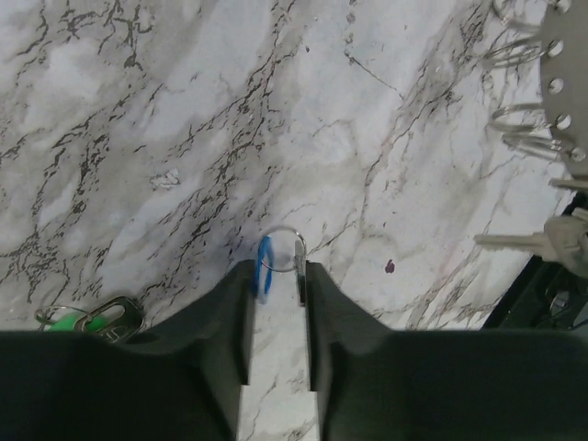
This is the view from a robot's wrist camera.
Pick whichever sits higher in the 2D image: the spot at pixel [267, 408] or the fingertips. the fingertips
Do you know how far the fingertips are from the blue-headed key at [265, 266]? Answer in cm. 2.8 cm
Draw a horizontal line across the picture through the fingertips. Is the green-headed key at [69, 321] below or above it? below
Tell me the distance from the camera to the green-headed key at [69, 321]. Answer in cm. 13.7 cm
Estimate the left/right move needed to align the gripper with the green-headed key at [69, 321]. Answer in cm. left by 8.1 cm
